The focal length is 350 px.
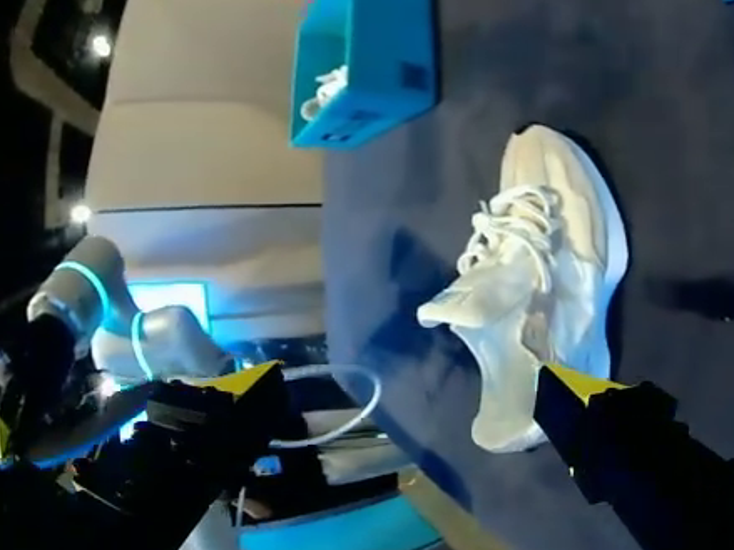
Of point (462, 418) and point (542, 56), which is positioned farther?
point (462, 418)

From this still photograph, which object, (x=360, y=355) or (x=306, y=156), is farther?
(x=306, y=156)

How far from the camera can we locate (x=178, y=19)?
4.941ft

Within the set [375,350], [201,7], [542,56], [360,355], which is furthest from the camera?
[201,7]

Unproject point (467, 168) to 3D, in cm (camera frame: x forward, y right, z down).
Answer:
(41.8, 12.6, -13.5)

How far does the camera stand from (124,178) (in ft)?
4.975

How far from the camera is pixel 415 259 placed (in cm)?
56.2

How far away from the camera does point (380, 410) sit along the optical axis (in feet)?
2.508

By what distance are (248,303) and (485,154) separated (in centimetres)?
198.0

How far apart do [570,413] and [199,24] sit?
2422 mm

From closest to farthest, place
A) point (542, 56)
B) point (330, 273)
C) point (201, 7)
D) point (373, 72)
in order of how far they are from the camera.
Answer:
point (542, 56) < point (373, 72) < point (330, 273) < point (201, 7)

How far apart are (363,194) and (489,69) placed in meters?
0.416

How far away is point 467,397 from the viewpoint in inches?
18.25

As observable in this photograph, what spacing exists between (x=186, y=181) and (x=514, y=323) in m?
1.866

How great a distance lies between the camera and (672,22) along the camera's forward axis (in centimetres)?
14.1

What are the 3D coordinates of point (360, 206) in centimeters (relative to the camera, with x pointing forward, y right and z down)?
(75.3, -1.6, -14.8)

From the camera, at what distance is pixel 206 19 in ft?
5.180

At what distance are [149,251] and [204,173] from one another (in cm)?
54.8

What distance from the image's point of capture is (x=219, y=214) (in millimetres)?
1754

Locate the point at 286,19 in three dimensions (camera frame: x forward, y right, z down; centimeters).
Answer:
(177.2, -57.3, -159.8)

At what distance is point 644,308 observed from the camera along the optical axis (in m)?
0.223

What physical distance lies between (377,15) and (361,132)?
0.245m

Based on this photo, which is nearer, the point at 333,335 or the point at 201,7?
the point at 333,335
